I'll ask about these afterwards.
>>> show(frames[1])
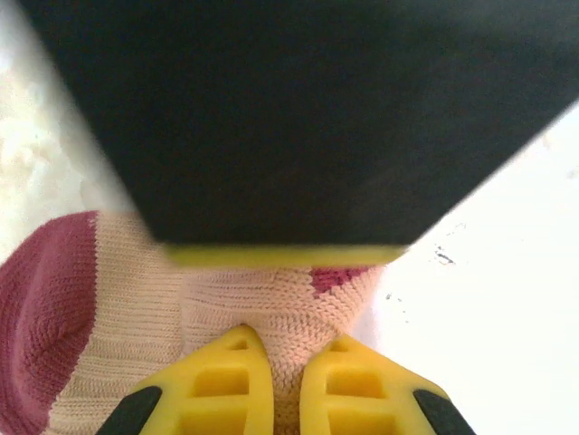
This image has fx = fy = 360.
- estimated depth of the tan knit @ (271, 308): 8 cm.
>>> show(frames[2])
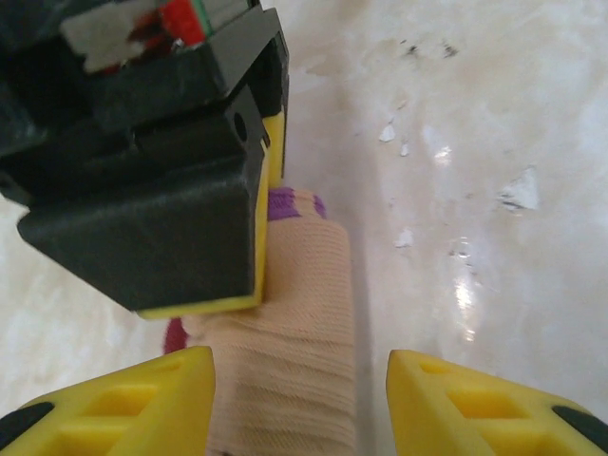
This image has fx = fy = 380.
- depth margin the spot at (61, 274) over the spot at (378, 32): 6 cm.
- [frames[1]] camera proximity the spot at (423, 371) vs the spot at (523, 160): The spot at (423, 371).
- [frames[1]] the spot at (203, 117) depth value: 3 cm.
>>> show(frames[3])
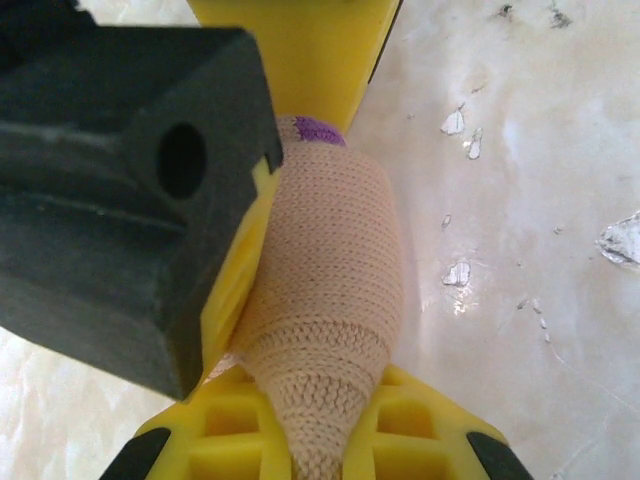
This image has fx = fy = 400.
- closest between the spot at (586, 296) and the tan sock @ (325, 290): The tan sock @ (325, 290).
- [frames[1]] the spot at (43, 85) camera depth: 15 cm.
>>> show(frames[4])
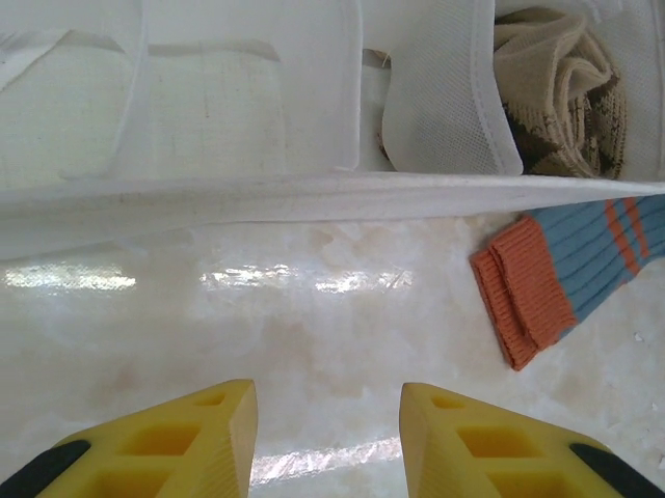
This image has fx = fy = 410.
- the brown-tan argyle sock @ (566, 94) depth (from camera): 13 cm.
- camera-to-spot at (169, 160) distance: 18 cm.
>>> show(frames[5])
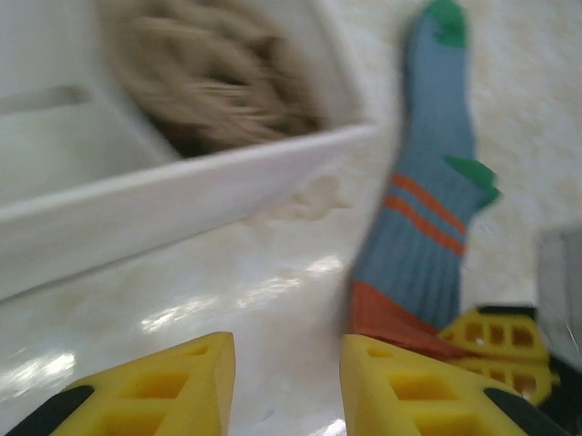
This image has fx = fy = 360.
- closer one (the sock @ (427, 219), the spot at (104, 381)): The spot at (104, 381).
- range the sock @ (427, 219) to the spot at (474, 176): 7 cm.
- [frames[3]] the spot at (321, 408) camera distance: 6 cm.
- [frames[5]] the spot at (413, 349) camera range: 19 cm.
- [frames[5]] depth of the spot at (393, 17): 32 cm.
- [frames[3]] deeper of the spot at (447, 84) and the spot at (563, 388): The spot at (447, 84).
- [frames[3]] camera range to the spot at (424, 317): 11 cm.
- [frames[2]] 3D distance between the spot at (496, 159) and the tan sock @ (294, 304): 9 cm.
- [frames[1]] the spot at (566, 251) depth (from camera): 13 cm.
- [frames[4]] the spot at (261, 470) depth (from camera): 19 cm.
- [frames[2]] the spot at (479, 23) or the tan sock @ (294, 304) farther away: The spot at (479, 23).
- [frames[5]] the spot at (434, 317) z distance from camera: 23 cm.
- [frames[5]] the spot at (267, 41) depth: 13 cm.
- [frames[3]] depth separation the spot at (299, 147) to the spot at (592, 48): 3 cm.
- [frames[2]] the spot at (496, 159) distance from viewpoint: 14 cm.
